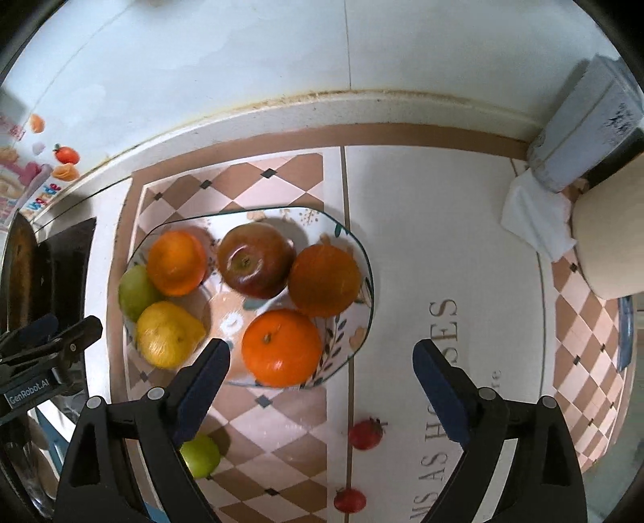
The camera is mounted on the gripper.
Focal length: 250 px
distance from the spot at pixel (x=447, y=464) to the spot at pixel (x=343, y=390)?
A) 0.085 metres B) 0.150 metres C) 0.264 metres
B) 0.150 metres
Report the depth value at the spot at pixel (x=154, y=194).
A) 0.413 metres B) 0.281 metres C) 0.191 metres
B) 0.281 metres
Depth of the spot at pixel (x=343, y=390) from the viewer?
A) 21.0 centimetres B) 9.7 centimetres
A) 21.0 centimetres
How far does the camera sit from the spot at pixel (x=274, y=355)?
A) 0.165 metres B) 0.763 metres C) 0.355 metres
A) 0.165 metres
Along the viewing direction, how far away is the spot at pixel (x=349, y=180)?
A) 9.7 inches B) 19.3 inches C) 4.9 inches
A) 9.7 inches
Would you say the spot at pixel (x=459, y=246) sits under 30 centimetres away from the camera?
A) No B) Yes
B) Yes
